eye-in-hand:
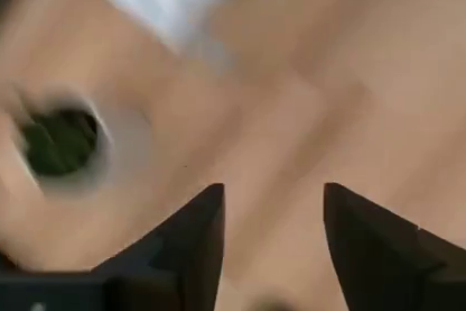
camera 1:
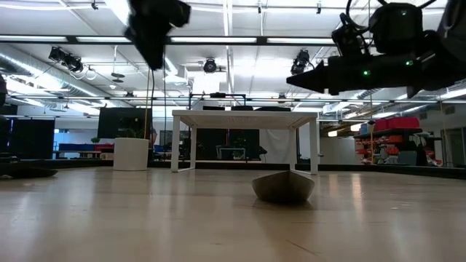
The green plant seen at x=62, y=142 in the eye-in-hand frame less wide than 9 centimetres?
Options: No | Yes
Yes

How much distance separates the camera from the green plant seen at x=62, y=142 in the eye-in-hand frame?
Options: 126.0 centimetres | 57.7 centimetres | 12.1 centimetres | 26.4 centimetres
26.4 centimetres

